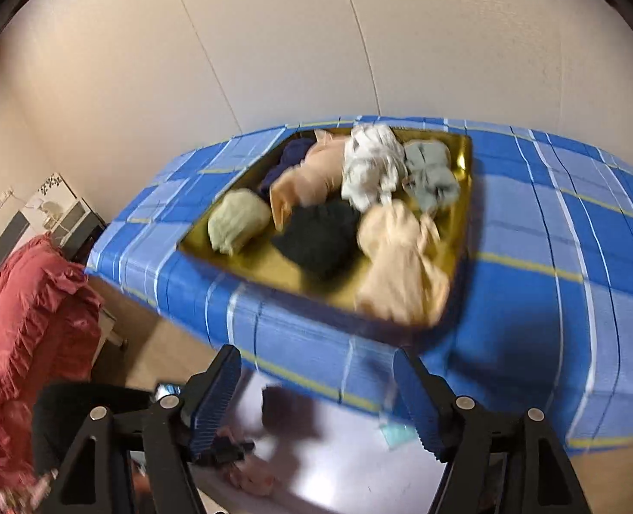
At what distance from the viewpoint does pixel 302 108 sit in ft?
1.794

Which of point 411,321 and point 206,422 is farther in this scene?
point 411,321

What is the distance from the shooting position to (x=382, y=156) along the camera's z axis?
0.274 m

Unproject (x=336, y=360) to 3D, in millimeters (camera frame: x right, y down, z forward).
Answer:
(16, 86, 207)

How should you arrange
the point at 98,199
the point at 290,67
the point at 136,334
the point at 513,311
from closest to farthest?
the point at 513,311, the point at 290,67, the point at 136,334, the point at 98,199

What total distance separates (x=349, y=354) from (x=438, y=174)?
0.199 m

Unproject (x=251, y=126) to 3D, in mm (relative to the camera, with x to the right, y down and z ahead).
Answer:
(-173, -353, 639)

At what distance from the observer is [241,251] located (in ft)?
1.018

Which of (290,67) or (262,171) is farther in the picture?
(290,67)

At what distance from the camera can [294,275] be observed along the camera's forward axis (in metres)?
0.263

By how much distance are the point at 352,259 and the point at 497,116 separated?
433 millimetres

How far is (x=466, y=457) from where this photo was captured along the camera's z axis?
0.043m

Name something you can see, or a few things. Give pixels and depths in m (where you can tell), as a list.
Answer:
- gold tray (465, 184)
- blue checked cloth (534, 278): 0.180 m

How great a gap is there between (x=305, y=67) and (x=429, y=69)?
0.253 m

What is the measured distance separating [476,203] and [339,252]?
0.172 meters

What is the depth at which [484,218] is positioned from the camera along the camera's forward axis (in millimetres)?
242

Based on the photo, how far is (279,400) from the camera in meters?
0.478

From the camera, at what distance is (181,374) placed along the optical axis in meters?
0.712
